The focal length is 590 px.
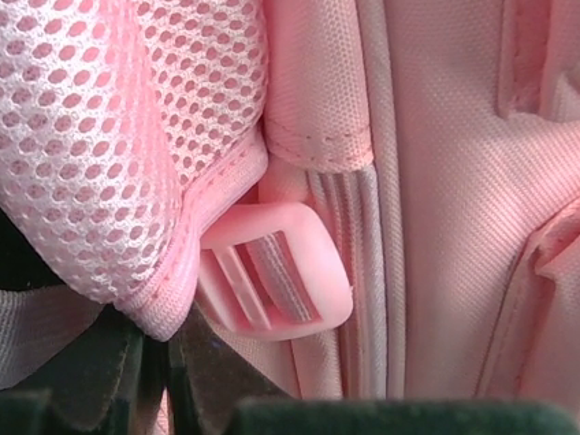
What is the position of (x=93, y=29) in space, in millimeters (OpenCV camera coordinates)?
(-28, -27, 81)

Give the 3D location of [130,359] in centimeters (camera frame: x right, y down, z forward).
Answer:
(-2.5, 2.3, 9.1)

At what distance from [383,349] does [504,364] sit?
30 millimetres

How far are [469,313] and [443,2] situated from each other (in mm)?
70

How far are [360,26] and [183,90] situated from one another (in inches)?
1.28

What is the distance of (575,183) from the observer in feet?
0.440

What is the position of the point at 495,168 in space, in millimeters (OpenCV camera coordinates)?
(39, -9, 125)

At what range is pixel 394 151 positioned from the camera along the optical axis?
0.119 meters

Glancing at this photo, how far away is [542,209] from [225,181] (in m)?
0.067

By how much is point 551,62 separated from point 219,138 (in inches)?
2.18

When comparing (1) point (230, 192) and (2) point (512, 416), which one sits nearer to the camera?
(2) point (512, 416)

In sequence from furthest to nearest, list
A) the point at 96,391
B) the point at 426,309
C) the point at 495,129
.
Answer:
the point at 426,309 → the point at 495,129 → the point at 96,391

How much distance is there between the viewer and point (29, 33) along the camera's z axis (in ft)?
0.249

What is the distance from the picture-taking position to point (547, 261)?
137 millimetres

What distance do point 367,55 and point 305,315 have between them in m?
0.054

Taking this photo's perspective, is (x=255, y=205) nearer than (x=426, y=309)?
Yes

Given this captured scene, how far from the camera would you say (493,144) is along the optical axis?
12.2cm

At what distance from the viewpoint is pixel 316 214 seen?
12.5 cm

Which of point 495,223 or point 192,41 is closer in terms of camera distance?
point 192,41

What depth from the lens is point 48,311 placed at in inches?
5.27

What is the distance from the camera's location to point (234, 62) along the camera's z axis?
0.347ft

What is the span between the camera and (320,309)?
128mm

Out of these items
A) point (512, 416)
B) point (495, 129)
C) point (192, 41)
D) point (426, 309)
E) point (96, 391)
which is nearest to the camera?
point (512, 416)
